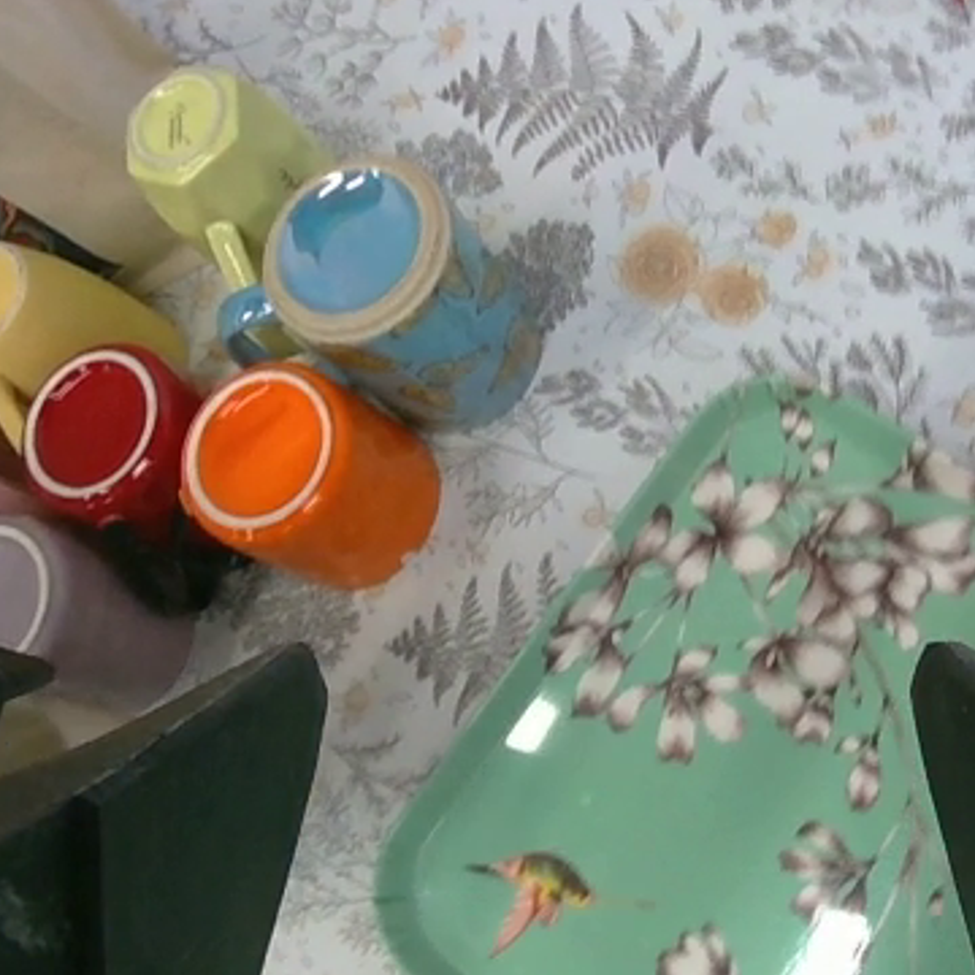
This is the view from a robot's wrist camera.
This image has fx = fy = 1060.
If the cream mug at column 12, row 310 is struck on the side facing away from the orange mug at column 307, row 483, which way does it get knocked from the camera's view, left or right? Answer: right
To drag the cream mug at column 12, row 310 away from the orange mug at column 307, row 483, should I pull it leftward in the picture? Answer: yes
